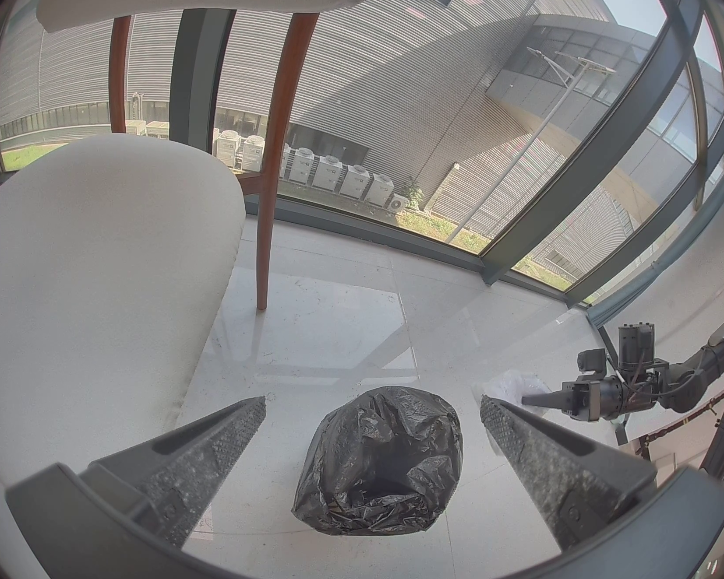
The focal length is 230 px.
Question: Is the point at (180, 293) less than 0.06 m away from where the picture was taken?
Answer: no

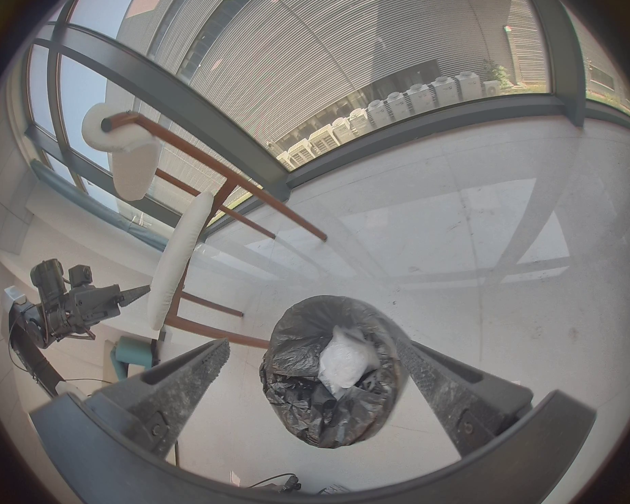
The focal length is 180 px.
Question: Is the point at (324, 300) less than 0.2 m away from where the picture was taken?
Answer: no

